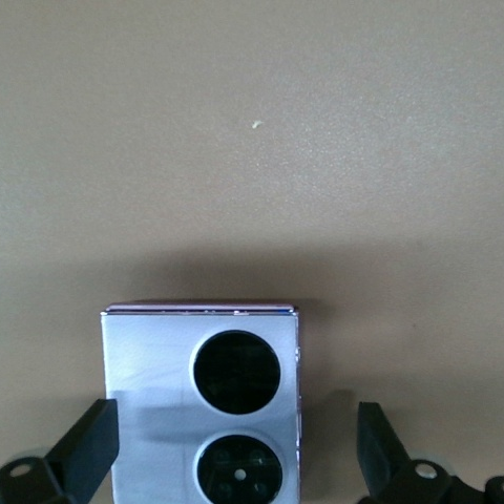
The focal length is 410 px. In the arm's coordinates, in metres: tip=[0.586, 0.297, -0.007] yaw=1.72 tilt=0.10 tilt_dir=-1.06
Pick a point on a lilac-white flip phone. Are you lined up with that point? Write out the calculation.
Lilac-white flip phone: at (200, 404)
Where the gripper would land: (239, 410)
Error right in the picture ≈ -0.013 m
Error up in the picture ≈ 0.008 m
Picture right, in the arm's axes = (cos(yaw), sin(yaw)) = (cos(1.72), sin(1.72)) = (-0.149, 0.989)
Picture up, in the arm's axes = (-sin(yaw), cos(yaw)) = (-0.989, -0.149)
Move = error right × picture right + error up × picture up = -0.013 × (-0.149, 0.989) + 0.008 × (-0.989, -0.149) = (-0.006, -0.014) m
New position = tip + move = (0.586, 0.297) + (-0.006, -0.014) = (0.580, 0.283) m
Length of the move = √((-0.006)² + (-0.014)²) = 0.015 m
Lined up (within 0.02 m)? 0.015 < 0.02, so yes
